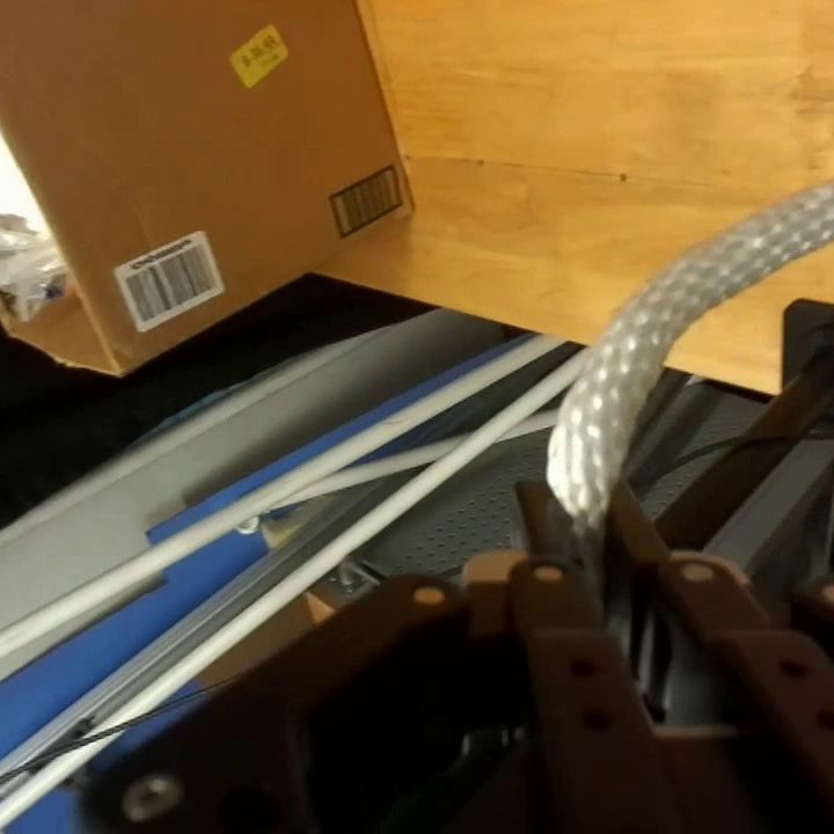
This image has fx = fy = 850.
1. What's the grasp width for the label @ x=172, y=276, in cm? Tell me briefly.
Side to side, the width of the label @ x=172, y=276 is about 5 centimeters.
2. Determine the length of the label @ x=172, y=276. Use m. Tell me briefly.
The longest visible dimension of the label @ x=172, y=276 is 0.07 meters.
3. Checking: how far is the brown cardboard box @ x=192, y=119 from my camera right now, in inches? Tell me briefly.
The distance between the lens and the brown cardboard box @ x=192, y=119 is 24 inches.
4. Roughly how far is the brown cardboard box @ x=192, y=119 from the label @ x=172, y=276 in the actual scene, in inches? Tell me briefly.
The real-world distance between the brown cardboard box @ x=192, y=119 and the label @ x=172, y=276 is approximately 4 inches.
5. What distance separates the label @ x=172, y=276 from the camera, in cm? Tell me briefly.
The z-distance from the camera to the label @ x=172, y=276 is 62 centimeters.
